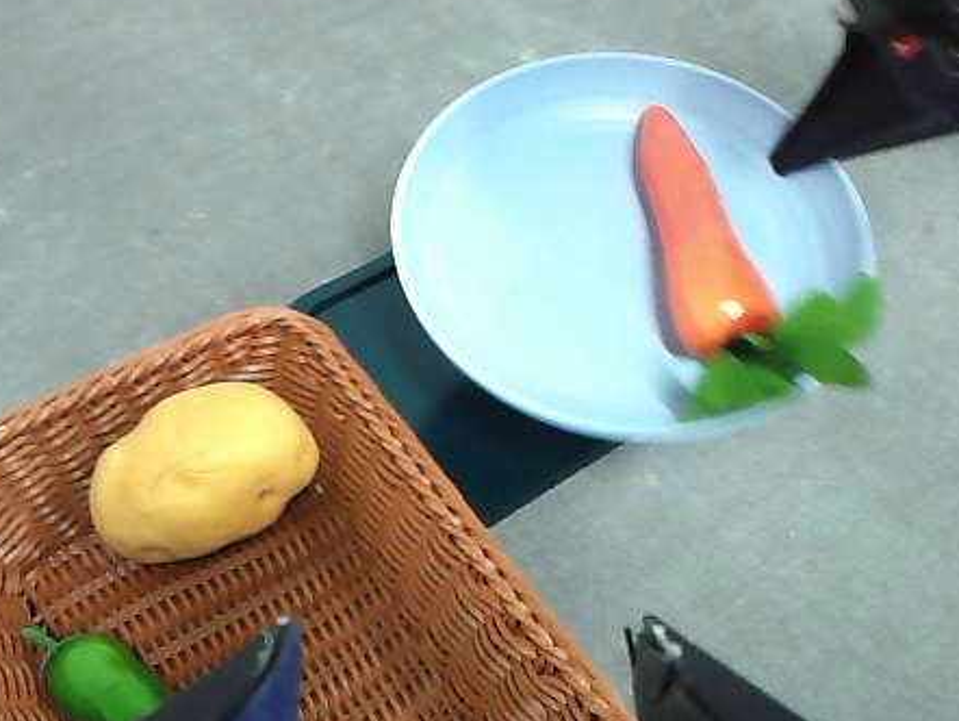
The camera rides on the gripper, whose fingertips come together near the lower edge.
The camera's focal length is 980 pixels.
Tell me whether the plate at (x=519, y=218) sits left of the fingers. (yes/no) no
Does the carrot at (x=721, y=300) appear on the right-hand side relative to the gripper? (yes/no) yes
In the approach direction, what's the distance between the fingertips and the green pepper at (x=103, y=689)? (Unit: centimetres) 20.5 cm
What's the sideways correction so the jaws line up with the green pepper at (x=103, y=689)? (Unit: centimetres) left 13.6 cm
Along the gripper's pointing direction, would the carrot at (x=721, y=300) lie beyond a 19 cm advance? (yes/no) yes
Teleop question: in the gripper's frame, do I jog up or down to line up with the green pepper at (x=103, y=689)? down
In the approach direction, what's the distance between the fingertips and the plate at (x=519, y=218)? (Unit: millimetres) 427 mm
